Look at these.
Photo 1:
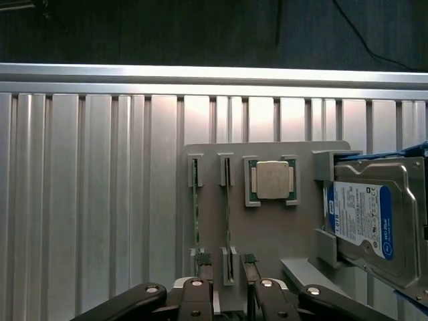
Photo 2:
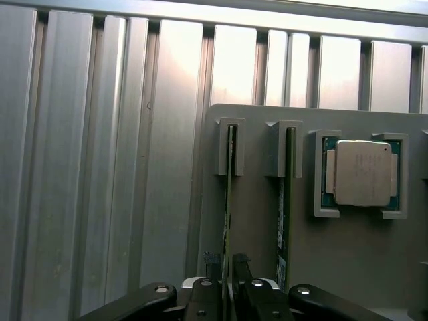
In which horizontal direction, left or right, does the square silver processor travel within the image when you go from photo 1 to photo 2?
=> right
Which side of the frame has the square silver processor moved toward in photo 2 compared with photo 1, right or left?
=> right
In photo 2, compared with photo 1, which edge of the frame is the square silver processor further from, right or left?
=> left
